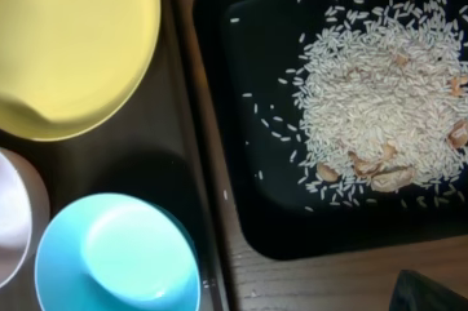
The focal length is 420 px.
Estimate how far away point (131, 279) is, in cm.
32.5
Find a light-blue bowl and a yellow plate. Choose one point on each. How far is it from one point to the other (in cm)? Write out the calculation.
Light-blue bowl: at (118, 272), depth ~ 32.7 cm
Yellow plate: at (54, 18), depth ~ 33.7 cm
Difference across the image ~ 20.9 cm
Depth difference = 33.7 - 32.7 = 1.0 cm
Distance = sqrt(difference across the image**2 + depth difference**2) = sqrt(20.9**2 + 1.0**2) = 20.9 cm
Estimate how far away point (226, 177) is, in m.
0.304
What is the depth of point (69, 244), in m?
0.315
